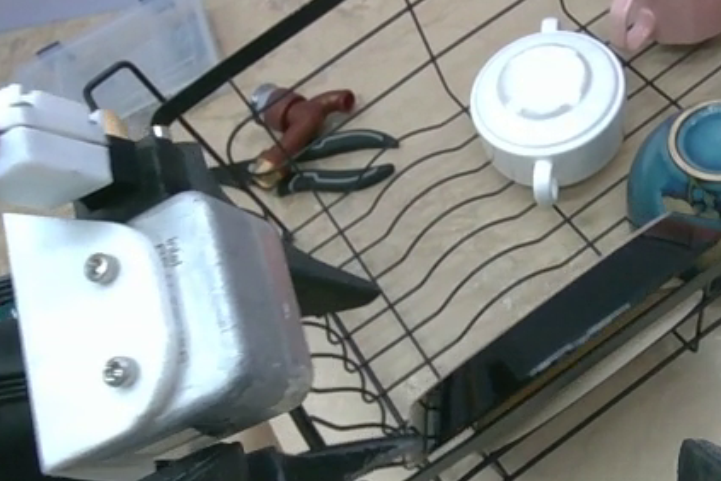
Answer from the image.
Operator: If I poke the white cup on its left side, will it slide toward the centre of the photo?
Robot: no
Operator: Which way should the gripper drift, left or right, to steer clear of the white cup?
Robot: left
